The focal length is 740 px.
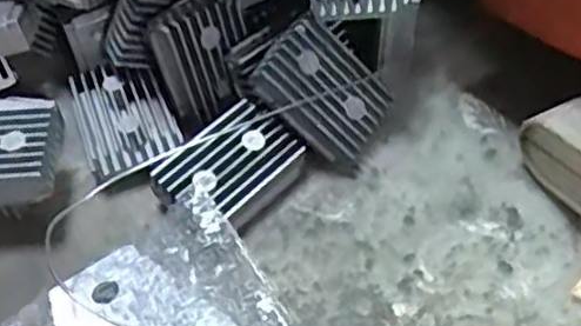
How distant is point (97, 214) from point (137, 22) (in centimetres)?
6.8

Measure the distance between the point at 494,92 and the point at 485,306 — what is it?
0.092 m

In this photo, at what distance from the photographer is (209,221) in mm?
237

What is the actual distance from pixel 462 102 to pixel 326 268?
0.089 m

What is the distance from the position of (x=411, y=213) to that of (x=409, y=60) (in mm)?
74

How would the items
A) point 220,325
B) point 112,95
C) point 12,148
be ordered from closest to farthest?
point 220,325, point 12,148, point 112,95

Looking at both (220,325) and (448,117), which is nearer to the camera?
(220,325)

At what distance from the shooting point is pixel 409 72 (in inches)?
11.68

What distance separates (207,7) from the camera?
253 millimetres

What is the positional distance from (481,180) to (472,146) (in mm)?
16

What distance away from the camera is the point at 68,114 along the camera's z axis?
0.285 m

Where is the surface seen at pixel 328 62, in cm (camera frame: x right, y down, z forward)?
(1.3, -3.4, 25.4)

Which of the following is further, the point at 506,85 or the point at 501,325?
the point at 506,85

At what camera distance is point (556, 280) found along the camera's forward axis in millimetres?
232

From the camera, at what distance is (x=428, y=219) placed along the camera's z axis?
0.250 meters

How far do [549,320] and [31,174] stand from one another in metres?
0.168

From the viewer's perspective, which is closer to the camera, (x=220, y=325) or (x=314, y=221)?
(x=220, y=325)

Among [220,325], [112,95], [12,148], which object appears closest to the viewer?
[220,325]

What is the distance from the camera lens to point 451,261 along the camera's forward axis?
0.784 ft

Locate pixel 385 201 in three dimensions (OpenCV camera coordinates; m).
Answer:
(0.033, 0.014, 0.256)

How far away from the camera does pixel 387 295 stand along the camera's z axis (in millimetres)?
233

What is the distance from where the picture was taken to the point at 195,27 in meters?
0.252

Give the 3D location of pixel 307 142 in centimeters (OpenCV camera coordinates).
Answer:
(0.6, -0.7, 26.1)
